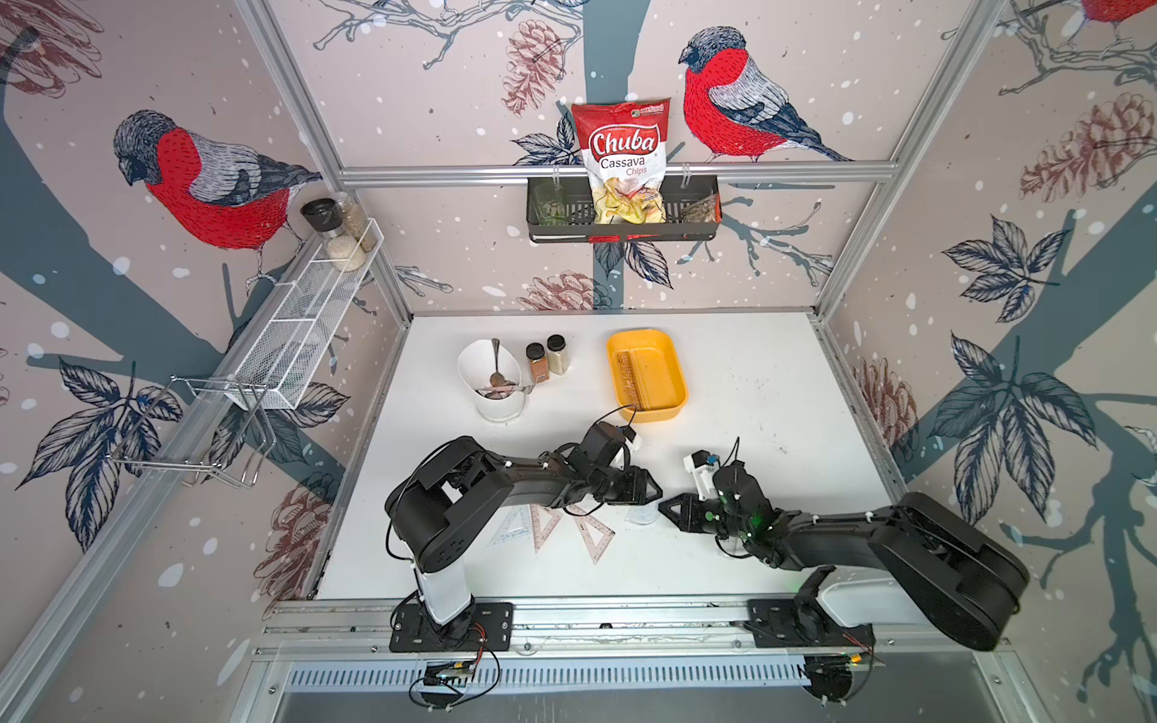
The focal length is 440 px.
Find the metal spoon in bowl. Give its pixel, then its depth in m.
(497, 379), 1.030 m
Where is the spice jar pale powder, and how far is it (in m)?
(558, 355), 1.038 m
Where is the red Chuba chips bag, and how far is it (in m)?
(622, 144), 0.818 m
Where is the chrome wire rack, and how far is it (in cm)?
(205, 427), 59.7 cm
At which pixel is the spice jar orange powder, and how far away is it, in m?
(540, 366), 1.040 m
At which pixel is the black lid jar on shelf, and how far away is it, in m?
(325, 215), 0.786 m
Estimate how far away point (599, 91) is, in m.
0.855
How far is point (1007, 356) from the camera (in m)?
0.719
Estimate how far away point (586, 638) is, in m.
0.736
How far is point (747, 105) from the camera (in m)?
0.879
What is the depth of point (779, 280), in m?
1.219
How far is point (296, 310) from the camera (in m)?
0.794
